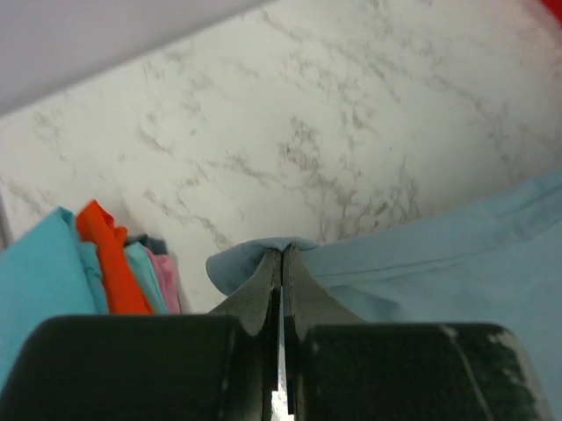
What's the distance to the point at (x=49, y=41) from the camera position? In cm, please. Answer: 47.7 cm.
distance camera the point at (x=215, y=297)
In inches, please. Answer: 17.4 in.
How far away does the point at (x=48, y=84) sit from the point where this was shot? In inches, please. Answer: 21.1 in.
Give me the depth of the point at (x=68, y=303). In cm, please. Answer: 32.3 cm.
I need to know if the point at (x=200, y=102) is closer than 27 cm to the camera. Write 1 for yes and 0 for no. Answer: 0
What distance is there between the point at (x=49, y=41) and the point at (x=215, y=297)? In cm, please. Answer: 42.6 cm.
